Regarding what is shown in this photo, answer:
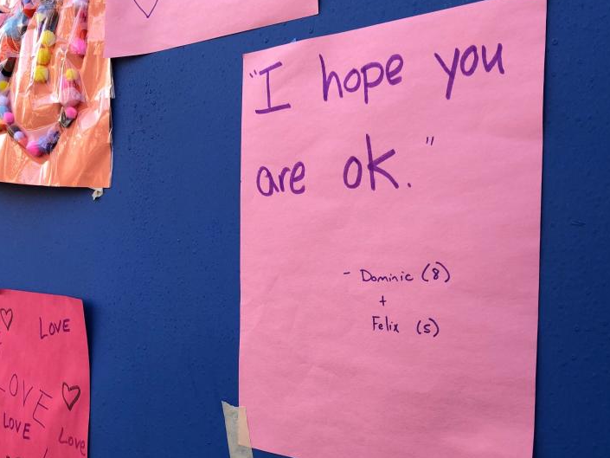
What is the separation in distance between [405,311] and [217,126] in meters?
0.36

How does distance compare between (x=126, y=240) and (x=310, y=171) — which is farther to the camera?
(x=126, y=240)

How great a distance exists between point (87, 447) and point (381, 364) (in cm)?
55

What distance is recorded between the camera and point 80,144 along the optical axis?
0.86m

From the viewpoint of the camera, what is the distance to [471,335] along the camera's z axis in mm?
566

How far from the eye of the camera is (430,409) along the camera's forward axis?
0.59 m

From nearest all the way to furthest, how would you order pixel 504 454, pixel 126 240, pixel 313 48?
pixel 504 454
pixel 313 48
pixel 126 240

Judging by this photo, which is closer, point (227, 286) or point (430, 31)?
point (430, 31)

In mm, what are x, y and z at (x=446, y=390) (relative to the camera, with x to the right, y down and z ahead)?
(152, 173, 582)

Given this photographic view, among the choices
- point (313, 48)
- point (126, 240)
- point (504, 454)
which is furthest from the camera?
point (126, 240)

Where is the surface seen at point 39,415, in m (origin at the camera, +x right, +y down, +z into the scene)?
(-0.46, 0.32, 0.92)

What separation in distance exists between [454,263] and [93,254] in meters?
0.58

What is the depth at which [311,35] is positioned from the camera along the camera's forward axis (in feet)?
2.21

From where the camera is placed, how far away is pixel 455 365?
1.89 ft

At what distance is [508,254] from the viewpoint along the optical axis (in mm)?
549

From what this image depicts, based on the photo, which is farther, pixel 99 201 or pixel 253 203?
pixel 99 201

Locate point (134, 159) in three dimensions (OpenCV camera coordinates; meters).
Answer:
(-0.26, -0.11, 0.82)

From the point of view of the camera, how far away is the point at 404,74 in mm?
607

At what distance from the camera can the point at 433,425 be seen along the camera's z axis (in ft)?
1.94

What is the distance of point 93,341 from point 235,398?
0.29 metres

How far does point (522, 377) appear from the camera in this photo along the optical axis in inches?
21.4

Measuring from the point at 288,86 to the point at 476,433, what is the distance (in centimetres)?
45

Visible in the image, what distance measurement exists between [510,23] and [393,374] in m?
0.39
